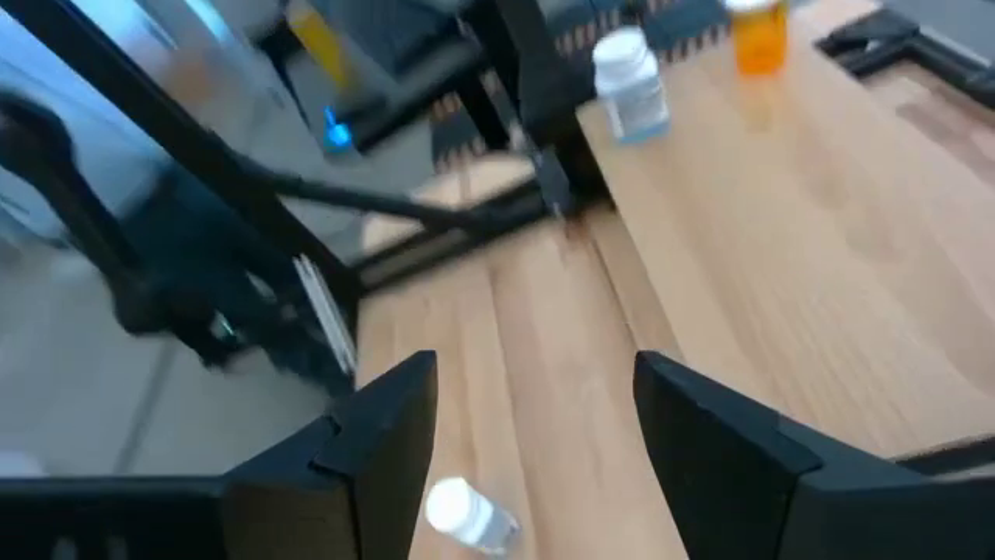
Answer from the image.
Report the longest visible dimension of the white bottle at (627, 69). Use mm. 90 millimetres
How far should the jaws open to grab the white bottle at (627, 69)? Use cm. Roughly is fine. 5 centimetres
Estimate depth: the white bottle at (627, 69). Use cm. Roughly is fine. 39 centimetres
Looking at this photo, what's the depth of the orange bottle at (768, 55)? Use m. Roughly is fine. 0.41 metres
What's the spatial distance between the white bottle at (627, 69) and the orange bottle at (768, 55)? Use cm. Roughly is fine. 13 centimetres
